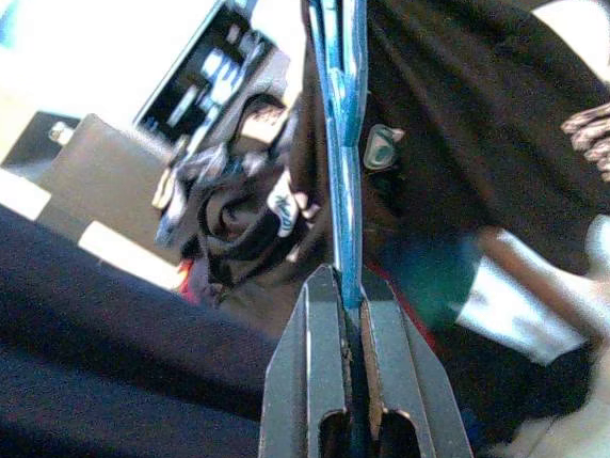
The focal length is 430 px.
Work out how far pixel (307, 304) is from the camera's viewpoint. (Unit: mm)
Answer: 85 millimeters.
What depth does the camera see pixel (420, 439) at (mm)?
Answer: 64 millimeters.
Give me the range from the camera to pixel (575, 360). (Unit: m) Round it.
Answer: 0.86 meters.
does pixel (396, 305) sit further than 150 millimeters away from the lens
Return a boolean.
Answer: False
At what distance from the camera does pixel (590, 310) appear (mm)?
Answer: 851 millimeters.
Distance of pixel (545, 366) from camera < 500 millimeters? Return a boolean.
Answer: False
